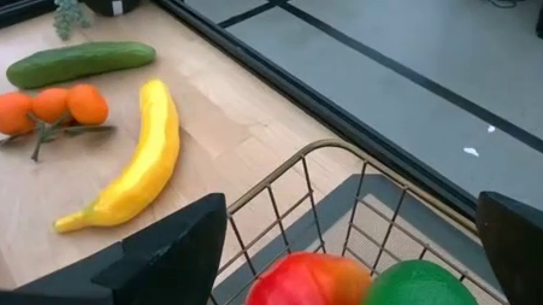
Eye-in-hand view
Scanning sideways across the image, starting from which edge, left or right, would the banana turn up sooner?

left

From which side should air be blown at the banana to move it away from the photo's middle, left or right?

right

